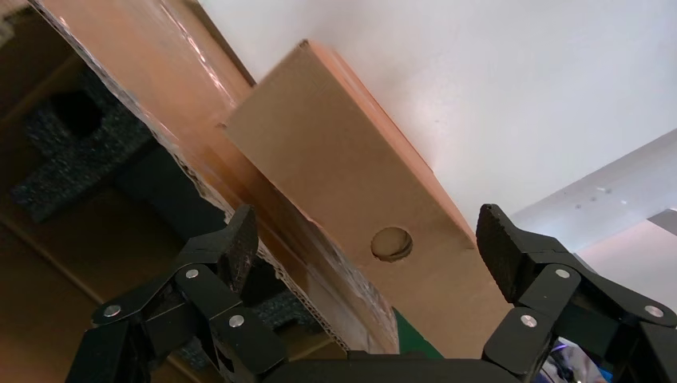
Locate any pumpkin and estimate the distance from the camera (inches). I can't see the pumpkin here.
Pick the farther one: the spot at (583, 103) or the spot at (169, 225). The spot at (169, 225)
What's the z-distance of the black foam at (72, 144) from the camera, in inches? 12.9 inches
